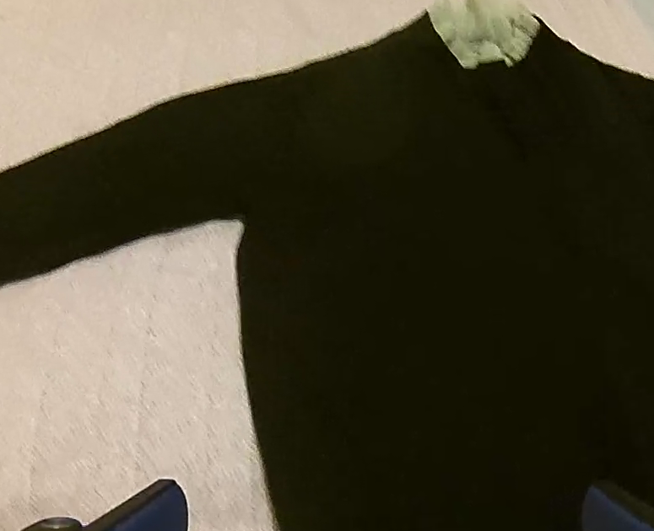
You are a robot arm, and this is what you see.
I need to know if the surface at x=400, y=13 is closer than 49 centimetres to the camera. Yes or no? no
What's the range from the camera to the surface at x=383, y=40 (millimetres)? The camera is 596 millimetres from the surface at x=383, y=40.
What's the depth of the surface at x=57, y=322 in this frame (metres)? Its depth is about 0.432 metres.
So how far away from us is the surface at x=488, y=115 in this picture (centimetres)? Maybe 53.8 centimetres.
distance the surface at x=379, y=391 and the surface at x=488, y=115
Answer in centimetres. ~27.8 centimetres
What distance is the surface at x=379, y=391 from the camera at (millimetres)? The depth is 400 millimetres.
